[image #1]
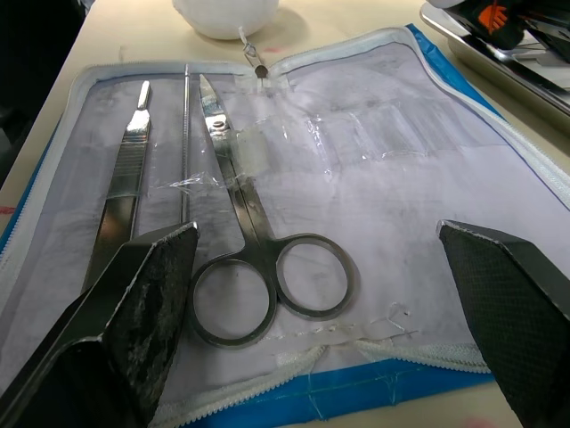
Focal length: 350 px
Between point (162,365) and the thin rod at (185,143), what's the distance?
Close to 8.6 cm.
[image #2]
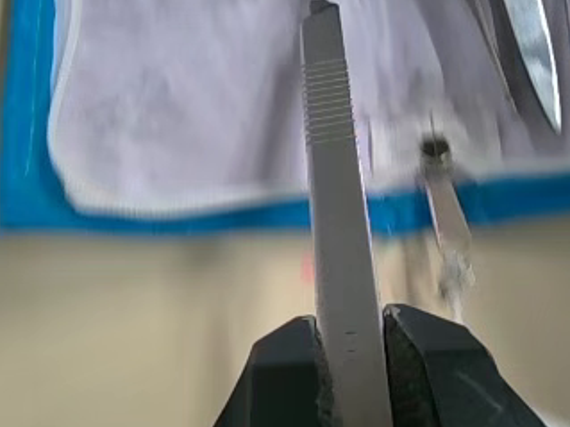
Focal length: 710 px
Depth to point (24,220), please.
Looks like 16.2 cm.
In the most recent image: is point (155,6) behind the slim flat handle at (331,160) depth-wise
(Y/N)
Y.
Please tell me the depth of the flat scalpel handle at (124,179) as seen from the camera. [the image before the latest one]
11.9 cm or so.
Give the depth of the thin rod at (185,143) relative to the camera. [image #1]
Roughly 13.4 cm.
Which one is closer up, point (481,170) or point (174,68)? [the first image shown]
Looks like point (481,170).
